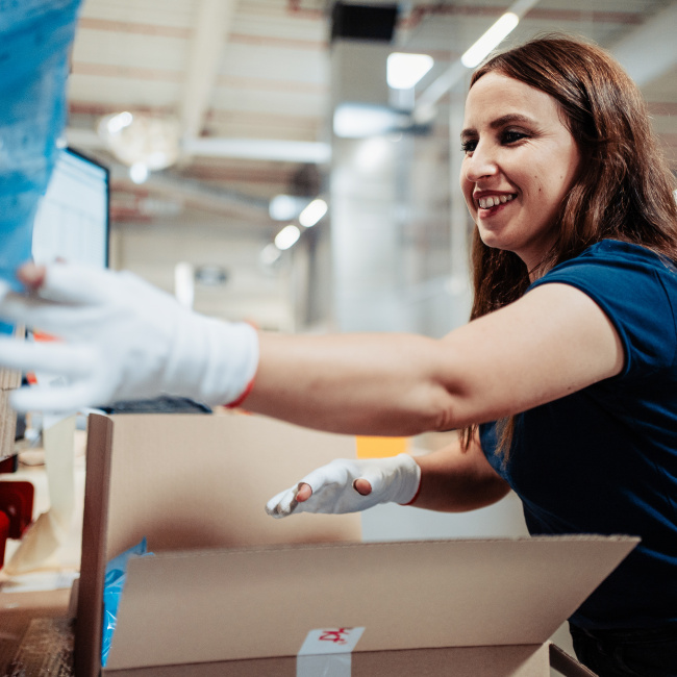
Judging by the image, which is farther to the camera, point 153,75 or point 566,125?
point 153,75

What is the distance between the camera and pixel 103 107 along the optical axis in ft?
25.7

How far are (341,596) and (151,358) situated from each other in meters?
0.30

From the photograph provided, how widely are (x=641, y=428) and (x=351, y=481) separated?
42 centimetres

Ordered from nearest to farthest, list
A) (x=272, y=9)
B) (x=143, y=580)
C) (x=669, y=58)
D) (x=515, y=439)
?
(x=143, y=580) < (x=515, y=439) < (x=669, y=58) < (x=272, y=9)

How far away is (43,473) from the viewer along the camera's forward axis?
178 centimetres

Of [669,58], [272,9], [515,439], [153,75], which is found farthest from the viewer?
[153,75]

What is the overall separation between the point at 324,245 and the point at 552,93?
9.30 m

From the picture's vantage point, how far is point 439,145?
5.45 metres

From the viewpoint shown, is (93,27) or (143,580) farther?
(93,27)

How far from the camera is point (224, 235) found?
1227 cm

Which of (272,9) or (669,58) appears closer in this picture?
(669,58)

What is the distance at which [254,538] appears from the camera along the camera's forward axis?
1048 millimetres

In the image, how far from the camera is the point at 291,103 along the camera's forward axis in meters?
7.71

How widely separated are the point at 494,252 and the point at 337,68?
471cm

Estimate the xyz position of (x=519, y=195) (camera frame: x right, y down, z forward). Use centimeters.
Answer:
(27, -22, 96)

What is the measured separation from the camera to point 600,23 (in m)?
3.19

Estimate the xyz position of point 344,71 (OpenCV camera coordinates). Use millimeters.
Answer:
(49, -2290, 5383)

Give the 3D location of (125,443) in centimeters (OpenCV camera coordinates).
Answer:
(-33, 16, 97)

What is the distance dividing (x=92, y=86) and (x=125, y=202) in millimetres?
4087

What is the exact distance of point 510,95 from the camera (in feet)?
3.10

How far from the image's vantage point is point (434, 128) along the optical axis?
218 inches

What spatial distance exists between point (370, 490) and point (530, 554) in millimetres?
381
